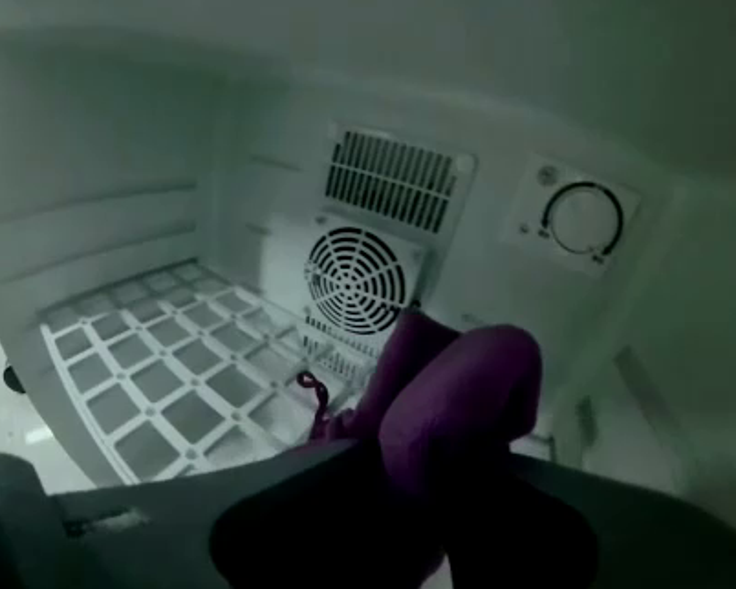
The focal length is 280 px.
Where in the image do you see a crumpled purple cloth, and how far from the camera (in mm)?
(456, 381), 84 mm

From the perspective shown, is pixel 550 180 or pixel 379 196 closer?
pixel 550 180

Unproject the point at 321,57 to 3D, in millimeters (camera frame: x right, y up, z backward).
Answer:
(-33, 145, -143)

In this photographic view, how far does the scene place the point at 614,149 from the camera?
0.306 feet

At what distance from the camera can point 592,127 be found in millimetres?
95

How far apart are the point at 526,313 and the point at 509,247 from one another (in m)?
0.040

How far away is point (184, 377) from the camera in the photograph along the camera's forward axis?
0.156 meters

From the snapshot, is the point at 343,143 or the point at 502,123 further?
the point at 343,143

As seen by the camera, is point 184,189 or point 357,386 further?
point 184,189

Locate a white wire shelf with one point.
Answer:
[169,374]

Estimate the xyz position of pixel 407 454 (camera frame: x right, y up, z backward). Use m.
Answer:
(0.012, -0.053, -0.083)

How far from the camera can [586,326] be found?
127 millimetres

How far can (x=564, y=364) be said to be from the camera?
5.46 inches

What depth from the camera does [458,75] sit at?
117 millimetres

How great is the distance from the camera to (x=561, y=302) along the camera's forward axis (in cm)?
13.2

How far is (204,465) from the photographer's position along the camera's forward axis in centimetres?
11.5

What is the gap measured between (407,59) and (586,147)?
10.4 cm

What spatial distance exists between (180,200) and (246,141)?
8.8 centimetres
